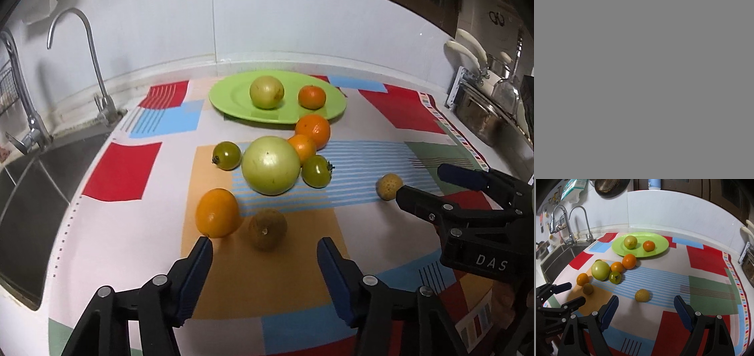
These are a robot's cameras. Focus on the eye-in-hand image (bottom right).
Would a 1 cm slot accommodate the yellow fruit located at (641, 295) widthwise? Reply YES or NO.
NO

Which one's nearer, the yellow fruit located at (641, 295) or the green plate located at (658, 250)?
the yellow fruit

